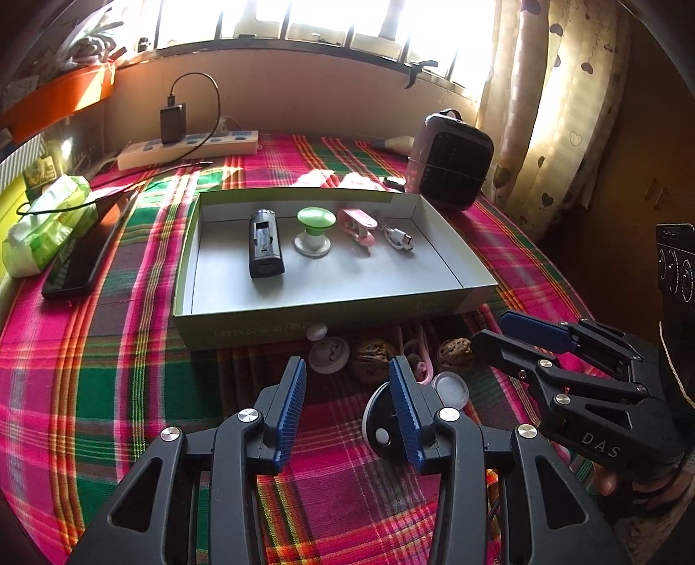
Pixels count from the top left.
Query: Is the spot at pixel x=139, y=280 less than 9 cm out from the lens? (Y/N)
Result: N
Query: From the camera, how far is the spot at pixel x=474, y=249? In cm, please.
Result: about 30.8 cm
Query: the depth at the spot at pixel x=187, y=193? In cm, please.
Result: about 26.3 cm
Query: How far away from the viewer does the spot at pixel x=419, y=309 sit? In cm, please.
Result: about 18.6 cm
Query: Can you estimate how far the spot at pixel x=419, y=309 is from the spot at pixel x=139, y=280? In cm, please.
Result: about 22.3 cm
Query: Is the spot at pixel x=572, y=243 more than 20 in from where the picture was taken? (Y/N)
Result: Y
